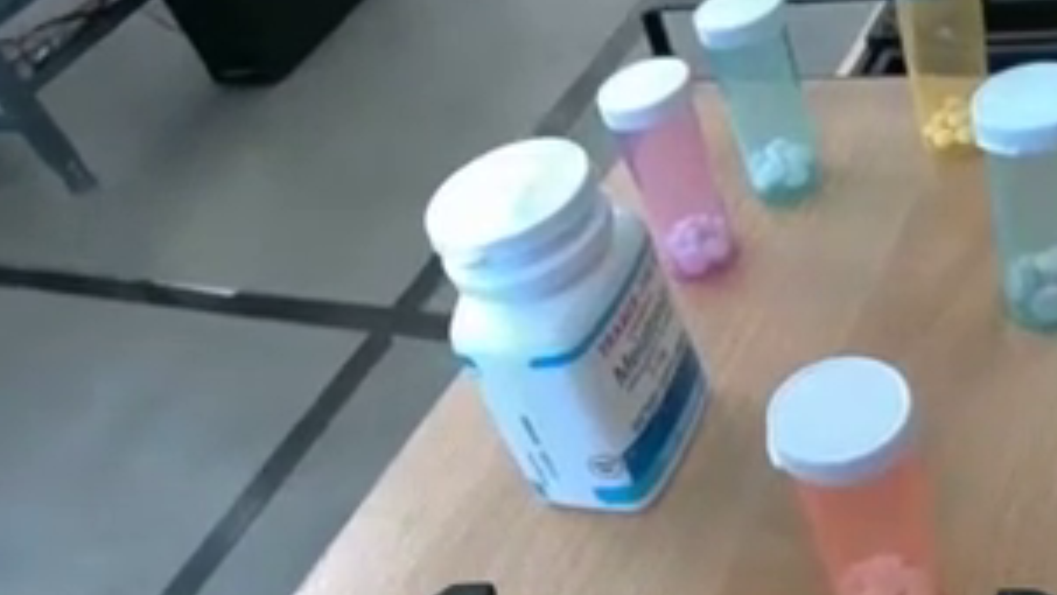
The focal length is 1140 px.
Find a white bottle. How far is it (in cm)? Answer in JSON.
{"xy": [572, 344], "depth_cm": 24.8}
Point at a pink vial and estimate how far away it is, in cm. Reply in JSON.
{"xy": [649, 117], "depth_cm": 30.8}
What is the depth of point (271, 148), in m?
2.845
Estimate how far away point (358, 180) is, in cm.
258.9
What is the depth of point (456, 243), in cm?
24.1
